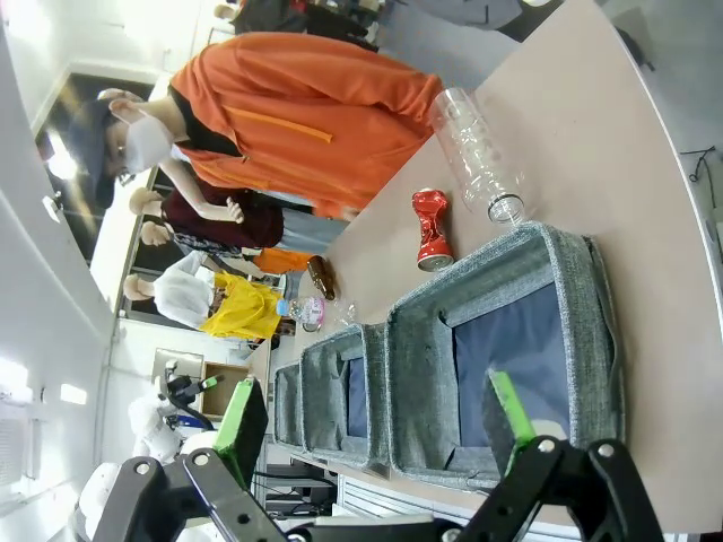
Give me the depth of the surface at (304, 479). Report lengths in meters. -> Approximately 2.551 m.
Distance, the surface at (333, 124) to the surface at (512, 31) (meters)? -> About 0.942 m apart.
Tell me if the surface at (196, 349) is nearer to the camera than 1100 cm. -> yes
